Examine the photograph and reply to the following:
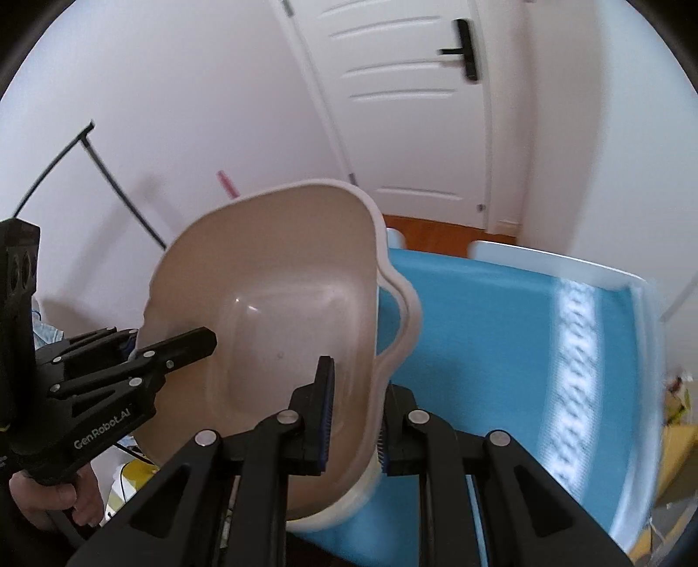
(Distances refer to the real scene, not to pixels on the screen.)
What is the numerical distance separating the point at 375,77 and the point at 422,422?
4.156 feet

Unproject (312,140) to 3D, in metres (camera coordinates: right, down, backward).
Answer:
(-0.168, -0.716, -1.065)

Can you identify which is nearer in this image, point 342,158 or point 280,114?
point 280,114

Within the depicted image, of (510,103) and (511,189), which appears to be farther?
(511,189)

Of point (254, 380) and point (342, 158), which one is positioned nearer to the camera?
point (254, 380)

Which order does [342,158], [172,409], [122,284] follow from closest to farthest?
[172,409]
[122,284]
[342,158]

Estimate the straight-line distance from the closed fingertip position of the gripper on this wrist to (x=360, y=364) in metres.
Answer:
0.006

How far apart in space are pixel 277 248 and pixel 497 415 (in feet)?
0.793

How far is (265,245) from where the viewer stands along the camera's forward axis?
149mm

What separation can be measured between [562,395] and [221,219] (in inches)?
12.99

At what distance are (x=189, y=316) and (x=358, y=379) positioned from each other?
0.114 meters

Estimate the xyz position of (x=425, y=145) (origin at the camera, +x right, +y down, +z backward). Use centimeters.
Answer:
(35.5, -70.8, -106.7)

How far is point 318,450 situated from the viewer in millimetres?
65

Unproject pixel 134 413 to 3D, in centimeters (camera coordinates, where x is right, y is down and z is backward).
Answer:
(-10.9, 5.9, -9.3)

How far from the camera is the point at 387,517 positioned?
0.181m

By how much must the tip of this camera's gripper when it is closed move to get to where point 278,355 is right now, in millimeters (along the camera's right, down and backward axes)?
(-44, -1, -25)

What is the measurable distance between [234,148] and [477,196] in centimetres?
111.0

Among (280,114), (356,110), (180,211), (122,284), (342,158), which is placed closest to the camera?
(122,284)

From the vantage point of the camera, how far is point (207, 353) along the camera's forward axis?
0.505 ft

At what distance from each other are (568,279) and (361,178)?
1332 mm

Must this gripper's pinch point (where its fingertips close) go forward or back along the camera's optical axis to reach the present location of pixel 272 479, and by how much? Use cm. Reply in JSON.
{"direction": "back", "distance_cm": 7.9}

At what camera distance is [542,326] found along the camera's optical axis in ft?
0.799

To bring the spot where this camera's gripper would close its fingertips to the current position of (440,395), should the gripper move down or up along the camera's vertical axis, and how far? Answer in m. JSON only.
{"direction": "down", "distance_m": 0.061}

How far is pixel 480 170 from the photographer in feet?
3.382

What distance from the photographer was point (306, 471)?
0.063 meters

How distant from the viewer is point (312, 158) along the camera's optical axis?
3.635 ft

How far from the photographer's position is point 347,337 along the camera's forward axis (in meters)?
0.144
